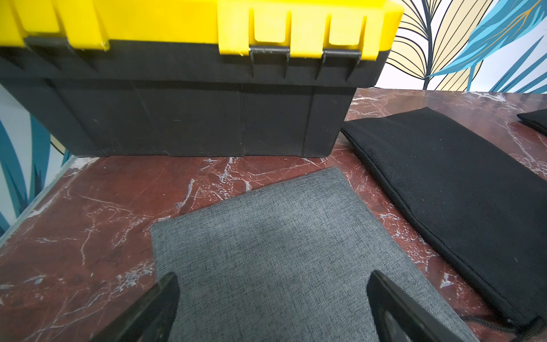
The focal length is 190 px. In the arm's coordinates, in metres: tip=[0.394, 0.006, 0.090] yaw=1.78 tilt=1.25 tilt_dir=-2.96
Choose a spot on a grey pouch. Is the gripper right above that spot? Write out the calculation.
Grey pouch: at (266, 231)
Going straight down, the gripper lands at: (265, 312)
Gap right in the picture ≈ 0.000 m
Gap up in the picture ≈ 0.061 m
Picture right, in the arm's axes = (cos(yaw), sin(yaw)) = (cos(1.78), sin(1.78)) = (-0.208, 0.978)
Picture up, in the arm's axes = (-sin(yaw), cos(yaw)) = (-0.978, -0.208)
Move = gap right × picture right + gap up × picture up = 0.000 × (-0.208, 0.978) + 0.061 × (-0.978, -0.208) = (-0.060, -0.013) m
Target = tip + move = (0.394, 0.006) + (-0.060, -0.013) = (0.334, -0.007) m
Length of the move = √((-0.060)² + (-0.013)²) = 0.061 m
Lined up (within 0.02 m)? 0.061 ≥ 0.02, so no
